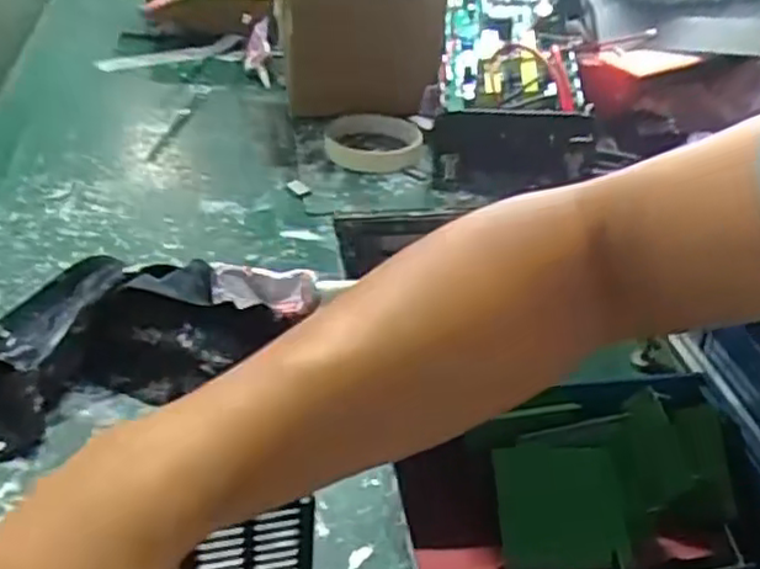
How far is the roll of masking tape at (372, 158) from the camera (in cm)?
71.0
